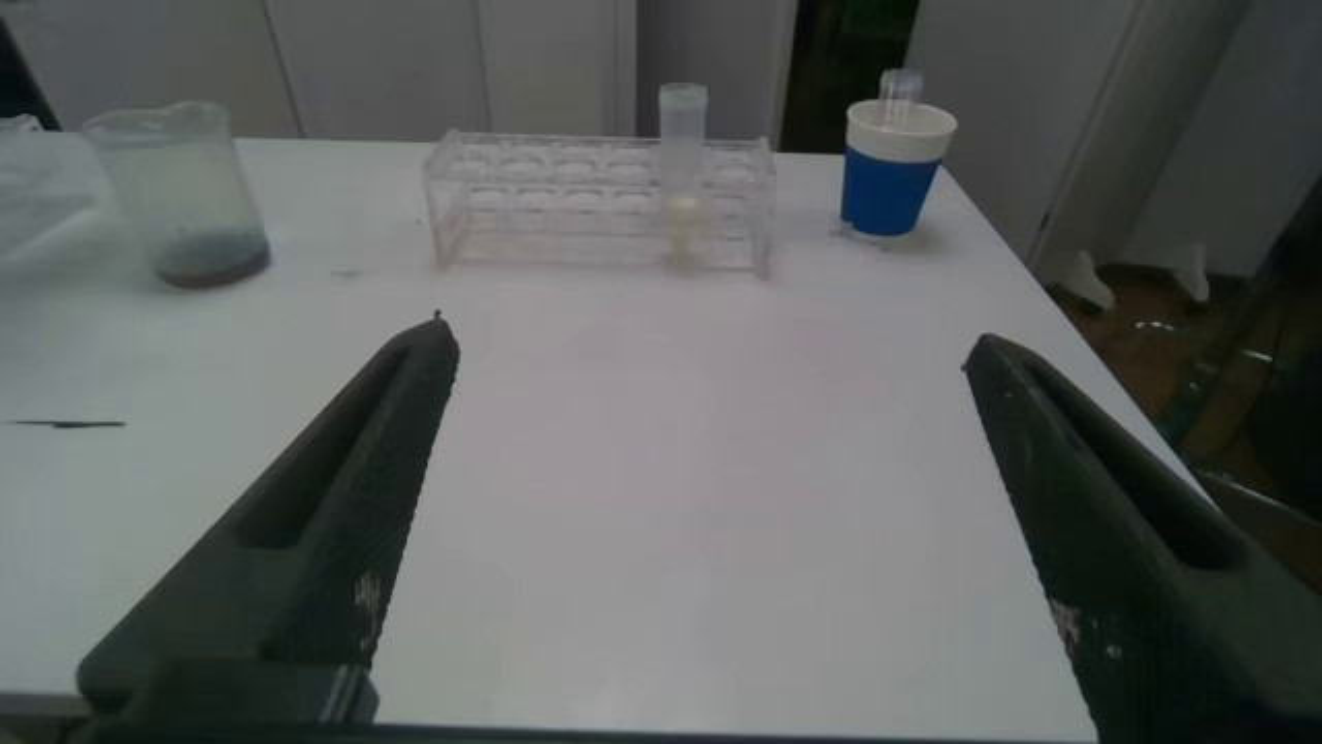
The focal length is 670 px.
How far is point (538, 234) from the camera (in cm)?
48.2
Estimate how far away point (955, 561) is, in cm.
30.0
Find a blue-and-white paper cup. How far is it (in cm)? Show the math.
Location: (893, 158)
Edge pixels: (846, 166), (934, 172)
Size in pixels = √((934 − 846)² + (172 − 166)²) = 88 px
Actual size ≈ 6.4 cm
Depth = focal length × actual size / size in pixels = 670 × 6.4 / 88 = 48.7 cm
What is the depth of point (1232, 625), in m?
0.07
